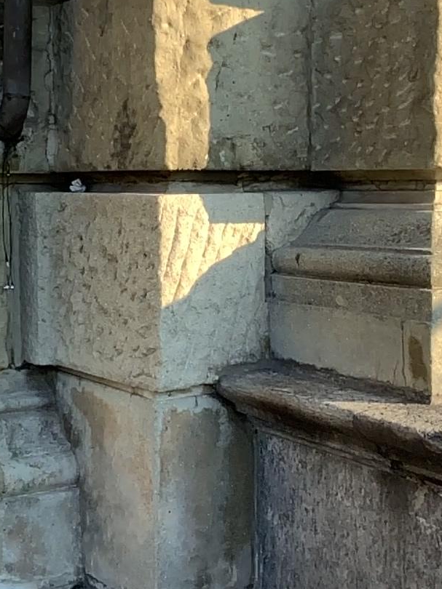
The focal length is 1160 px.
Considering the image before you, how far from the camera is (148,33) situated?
2.59 m

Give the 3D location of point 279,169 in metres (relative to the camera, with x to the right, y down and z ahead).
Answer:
(0.14, -0.30, 2.73)

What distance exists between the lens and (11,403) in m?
2.99

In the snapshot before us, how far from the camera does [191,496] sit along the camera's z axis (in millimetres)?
2770

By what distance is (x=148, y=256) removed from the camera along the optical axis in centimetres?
267

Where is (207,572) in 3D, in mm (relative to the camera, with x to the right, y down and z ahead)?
(-31, 662, 2823)

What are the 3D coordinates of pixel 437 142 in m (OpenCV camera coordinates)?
(0.47, -0.33, 2.48)

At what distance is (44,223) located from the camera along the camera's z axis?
9.77ft

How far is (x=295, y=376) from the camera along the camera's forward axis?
2.66 meters

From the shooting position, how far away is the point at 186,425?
8.95 ft

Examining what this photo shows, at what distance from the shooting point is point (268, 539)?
110 inches

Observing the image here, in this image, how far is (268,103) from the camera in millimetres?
2773
